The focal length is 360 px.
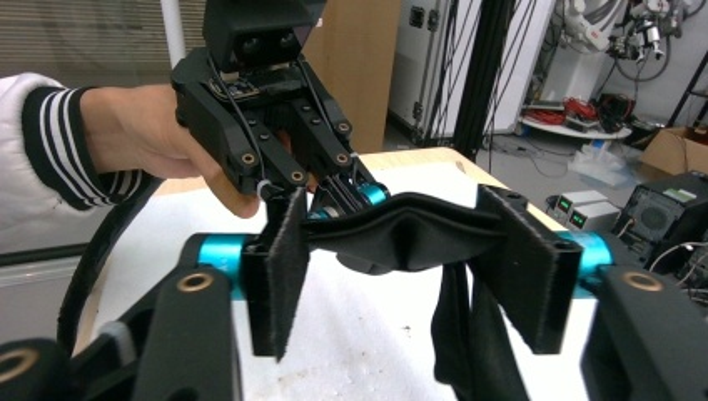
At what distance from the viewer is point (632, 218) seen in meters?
1.37

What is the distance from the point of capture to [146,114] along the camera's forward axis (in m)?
0.20

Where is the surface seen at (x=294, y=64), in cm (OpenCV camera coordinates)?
(-3.2, -7.3, 19.6)

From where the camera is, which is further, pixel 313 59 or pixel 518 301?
pixel 313 59

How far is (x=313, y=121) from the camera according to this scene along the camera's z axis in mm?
180

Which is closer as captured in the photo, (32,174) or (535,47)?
(32,174)

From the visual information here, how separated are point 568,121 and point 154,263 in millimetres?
2884

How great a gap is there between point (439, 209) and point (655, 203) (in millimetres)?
1605

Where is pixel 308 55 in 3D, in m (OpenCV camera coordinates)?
(-0.231, -0.713, 1.800)

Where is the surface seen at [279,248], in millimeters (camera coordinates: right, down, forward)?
(-16, 10, 78)

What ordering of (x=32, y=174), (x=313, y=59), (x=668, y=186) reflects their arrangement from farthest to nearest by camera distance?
(x=313, y=59)
(x=668, y=186)
(x=32, y=174)

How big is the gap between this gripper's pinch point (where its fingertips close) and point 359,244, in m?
0.02

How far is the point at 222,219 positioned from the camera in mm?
452

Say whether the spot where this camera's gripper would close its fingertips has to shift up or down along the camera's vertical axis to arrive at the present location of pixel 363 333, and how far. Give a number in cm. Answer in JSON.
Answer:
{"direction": "down", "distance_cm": 11.2}

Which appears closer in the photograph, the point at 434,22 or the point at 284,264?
the point at 284,264

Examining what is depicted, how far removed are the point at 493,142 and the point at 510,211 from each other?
269.7 centimetres

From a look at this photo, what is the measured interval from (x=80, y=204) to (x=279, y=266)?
24.3 centimetres

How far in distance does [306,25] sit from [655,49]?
3.06 meters

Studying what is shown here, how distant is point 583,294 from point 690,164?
8.597 ft

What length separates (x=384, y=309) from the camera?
1.137 feet

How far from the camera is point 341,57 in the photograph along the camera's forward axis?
1861 mm

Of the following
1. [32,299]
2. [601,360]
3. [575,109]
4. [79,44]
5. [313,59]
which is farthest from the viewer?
[575,109]

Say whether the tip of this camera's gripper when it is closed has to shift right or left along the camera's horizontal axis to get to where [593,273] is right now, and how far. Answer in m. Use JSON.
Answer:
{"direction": "right", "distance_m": 0.042}

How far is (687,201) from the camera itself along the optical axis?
4.047ft

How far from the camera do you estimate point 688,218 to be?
4.097ft

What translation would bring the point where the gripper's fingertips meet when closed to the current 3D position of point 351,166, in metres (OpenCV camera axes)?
(-0.010, -0.022, 0.062)

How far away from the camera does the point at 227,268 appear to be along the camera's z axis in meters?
0.08
